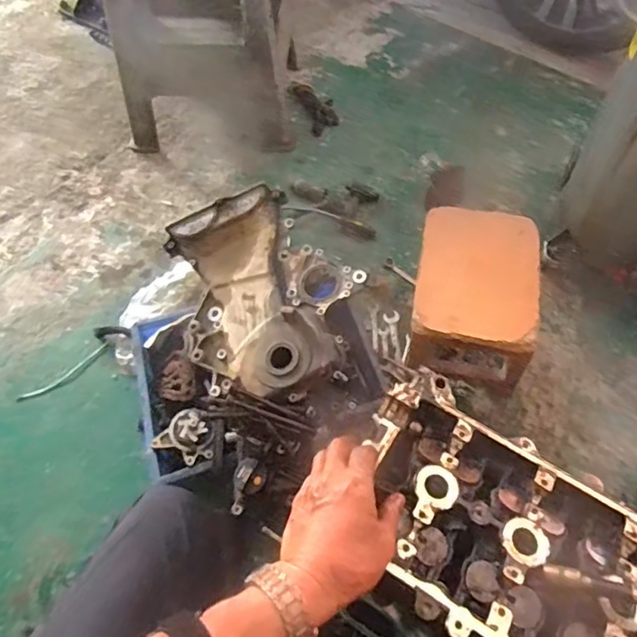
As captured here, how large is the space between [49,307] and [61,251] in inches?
6.31

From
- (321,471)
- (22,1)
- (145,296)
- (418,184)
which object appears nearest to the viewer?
(321,471)

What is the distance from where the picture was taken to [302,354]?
3.014 feet

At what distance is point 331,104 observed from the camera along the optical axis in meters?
1.51

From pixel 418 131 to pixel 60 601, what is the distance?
1335mm

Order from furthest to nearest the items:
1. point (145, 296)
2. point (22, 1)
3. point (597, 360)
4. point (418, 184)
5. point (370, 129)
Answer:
1. point (22, 1)
2. point (370, 129)
3. point (418, 184)
4. point (145, 296)
5. point (597, 360)

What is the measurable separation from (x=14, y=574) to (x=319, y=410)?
0.56 meters

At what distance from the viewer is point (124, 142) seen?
57.65 inches

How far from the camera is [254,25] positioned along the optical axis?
1205mm

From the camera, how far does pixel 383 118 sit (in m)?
1.54

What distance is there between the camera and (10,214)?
1.38m

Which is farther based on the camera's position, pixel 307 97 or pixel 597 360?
pixel 307 97

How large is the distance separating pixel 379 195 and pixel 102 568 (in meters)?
0.90

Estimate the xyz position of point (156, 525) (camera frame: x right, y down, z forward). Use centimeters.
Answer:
(-26.1, 33.4, 95.5)

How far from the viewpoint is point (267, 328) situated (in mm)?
952

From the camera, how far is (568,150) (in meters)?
1.36

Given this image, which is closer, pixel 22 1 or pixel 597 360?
pixel 597 360

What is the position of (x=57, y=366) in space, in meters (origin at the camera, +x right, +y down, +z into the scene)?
(-0.521, 0.091, 1.160)

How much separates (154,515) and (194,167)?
0.90m

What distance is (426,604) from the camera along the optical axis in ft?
1.49

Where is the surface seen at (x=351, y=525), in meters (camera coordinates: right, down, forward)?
(0.027, 0.156, 0.433)

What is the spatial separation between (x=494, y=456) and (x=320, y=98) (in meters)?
1.25

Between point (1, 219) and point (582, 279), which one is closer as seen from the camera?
point (582, 279)
